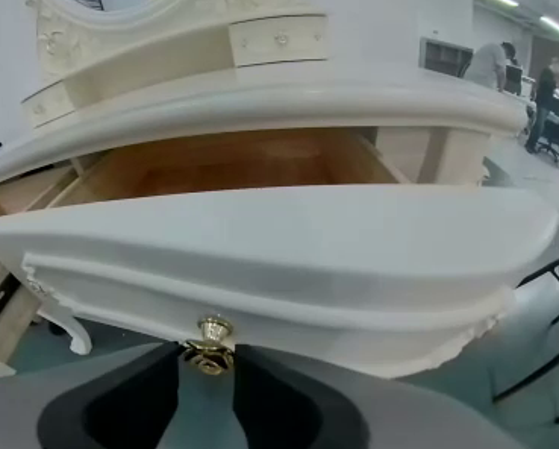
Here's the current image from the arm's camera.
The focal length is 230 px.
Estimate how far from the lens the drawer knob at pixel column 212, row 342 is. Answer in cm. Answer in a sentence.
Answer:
The distance from the camera to the drawer knob at pixel column 212, row 342 is 11.0 cm.
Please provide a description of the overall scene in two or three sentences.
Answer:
A gripper with two black fingers is positioned at the metallic knob of an open drawer in an ornate white dressing table. The drawer has a brown interior that appears empty in the visible portion. People and office-like furnishings can be seen in the background at the upper right.
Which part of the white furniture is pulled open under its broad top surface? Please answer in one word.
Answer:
Drawer
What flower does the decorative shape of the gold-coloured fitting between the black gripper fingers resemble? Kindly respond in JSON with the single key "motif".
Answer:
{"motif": "rose"}
